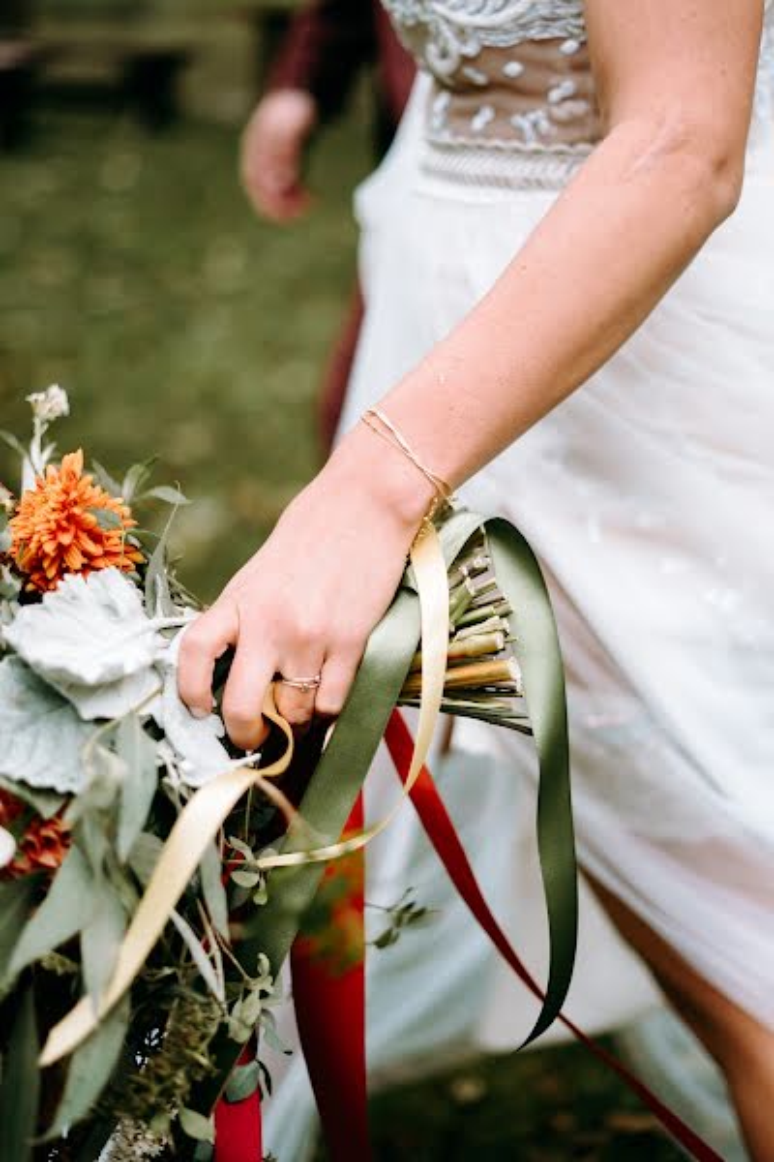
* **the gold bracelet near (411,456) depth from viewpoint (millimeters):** 1143
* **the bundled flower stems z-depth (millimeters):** 1170
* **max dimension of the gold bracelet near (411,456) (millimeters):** 62
